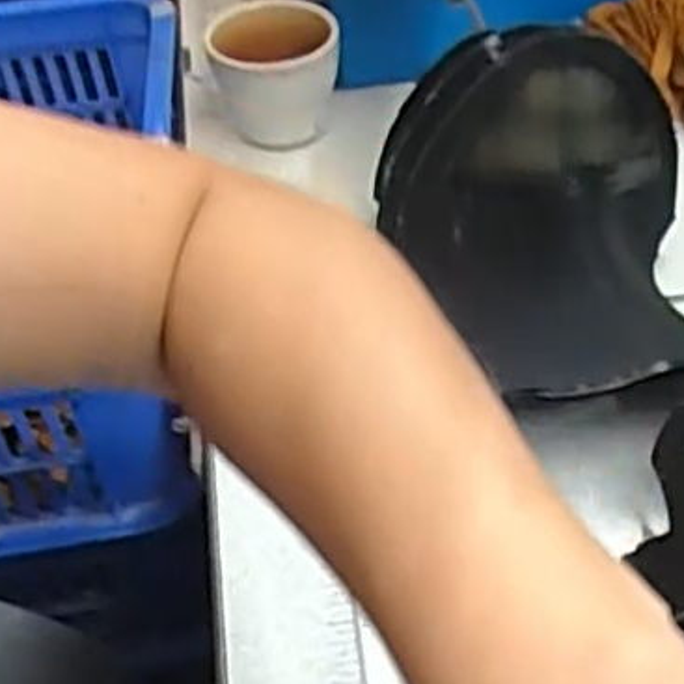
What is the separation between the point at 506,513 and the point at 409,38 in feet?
1.877

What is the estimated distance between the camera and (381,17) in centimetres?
75.7

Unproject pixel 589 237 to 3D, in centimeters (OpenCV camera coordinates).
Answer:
(12.2, -5.1, 58.2)

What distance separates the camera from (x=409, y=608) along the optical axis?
24.1 cm

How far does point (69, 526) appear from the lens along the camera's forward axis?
72.3 cm

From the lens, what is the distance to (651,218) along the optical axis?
646 mm

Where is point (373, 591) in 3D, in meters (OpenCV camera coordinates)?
(0.007, 0.053, 0.254)

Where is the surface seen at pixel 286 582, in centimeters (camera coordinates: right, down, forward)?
(-2.4, 10.4, 52.1)

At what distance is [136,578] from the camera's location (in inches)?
31.13

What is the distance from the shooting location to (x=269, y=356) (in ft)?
0.985

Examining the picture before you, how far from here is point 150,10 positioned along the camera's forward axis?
88.4cm

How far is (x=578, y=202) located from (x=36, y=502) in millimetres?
363

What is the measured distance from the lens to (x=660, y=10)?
747mm

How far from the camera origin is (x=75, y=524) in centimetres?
72.4
